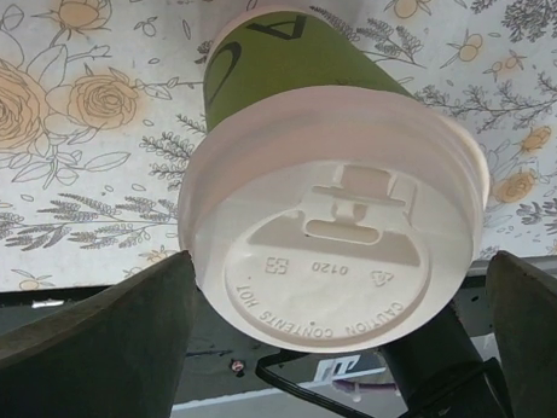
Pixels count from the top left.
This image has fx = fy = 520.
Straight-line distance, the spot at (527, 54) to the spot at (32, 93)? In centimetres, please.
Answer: about 24.1 cm
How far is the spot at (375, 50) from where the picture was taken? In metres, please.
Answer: about 0.244 m
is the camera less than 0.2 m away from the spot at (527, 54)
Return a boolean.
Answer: false
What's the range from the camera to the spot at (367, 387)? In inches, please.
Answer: about 18.3 in
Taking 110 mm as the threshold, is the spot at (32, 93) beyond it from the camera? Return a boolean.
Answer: true
